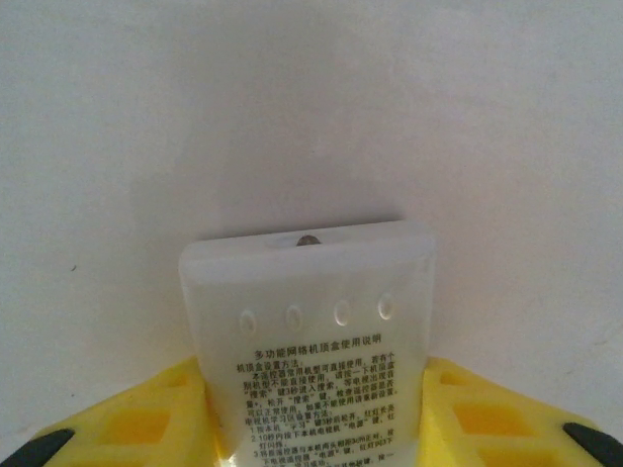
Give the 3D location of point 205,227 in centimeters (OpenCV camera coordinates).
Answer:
(-2.1, -0.1, 8.0)

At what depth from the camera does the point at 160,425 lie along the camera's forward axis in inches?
2.65

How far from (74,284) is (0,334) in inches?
0.80

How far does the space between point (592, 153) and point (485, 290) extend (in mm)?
38

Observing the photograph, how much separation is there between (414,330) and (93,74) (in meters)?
0.07

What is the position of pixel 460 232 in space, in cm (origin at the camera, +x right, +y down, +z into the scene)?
(3.3, 0.0, 8.9)

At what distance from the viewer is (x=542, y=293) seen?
0.10m

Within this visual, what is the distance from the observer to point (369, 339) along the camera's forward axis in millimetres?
75

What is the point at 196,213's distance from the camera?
7.9 cm

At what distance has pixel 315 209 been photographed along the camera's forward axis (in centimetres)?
8.2

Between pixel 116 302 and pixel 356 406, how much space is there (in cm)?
5.4

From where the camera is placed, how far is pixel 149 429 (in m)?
0.07

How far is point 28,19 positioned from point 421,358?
9.1cm

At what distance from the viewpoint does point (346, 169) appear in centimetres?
8.0

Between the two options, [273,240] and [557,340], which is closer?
[273,240]

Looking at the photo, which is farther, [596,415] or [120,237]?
[596,415]

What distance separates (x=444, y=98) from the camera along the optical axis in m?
0.08

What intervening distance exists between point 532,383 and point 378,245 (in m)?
0.07

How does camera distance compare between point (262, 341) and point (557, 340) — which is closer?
point (262, 341)

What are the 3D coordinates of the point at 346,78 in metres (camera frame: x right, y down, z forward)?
(0.006, -0.029, 0.073)

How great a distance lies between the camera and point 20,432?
0.307 feet
